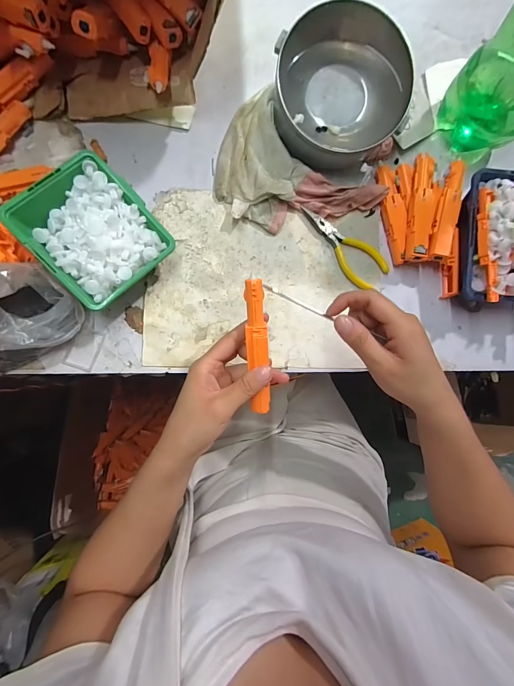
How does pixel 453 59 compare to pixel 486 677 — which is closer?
pixel 486 677

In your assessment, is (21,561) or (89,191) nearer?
(89,191)

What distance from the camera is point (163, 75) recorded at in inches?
13.27

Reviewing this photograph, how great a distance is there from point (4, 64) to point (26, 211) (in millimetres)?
181

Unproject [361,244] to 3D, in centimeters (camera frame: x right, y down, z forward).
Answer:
(12.6, -11.8, 38.5)

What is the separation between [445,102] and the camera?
391mm

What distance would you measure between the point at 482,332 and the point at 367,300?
0.233 meters

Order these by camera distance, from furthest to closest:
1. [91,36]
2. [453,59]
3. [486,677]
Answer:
[453,59], [91,36], [486,677]

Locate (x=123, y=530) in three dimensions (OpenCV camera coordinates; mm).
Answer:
(-124, 175, 299)

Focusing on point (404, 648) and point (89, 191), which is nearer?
point (404, 648)

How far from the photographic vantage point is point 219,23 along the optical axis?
396mm

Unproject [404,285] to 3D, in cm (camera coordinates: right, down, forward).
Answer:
(18.1, -7.1, 39.5)

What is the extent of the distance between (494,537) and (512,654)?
12.6 cm

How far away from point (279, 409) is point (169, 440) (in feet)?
0.769

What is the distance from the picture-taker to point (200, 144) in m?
0.385

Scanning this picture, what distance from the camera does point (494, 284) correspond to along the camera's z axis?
1.133 feet

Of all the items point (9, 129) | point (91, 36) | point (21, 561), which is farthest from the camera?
point (21, 561)

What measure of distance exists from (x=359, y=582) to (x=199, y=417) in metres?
0.163

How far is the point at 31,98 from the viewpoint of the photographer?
36.2 cm

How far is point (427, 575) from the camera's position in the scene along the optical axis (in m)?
0.240

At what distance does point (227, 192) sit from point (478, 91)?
33.7 centimetres

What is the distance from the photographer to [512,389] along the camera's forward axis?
0.940 meters

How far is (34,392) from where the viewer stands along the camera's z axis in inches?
34.89
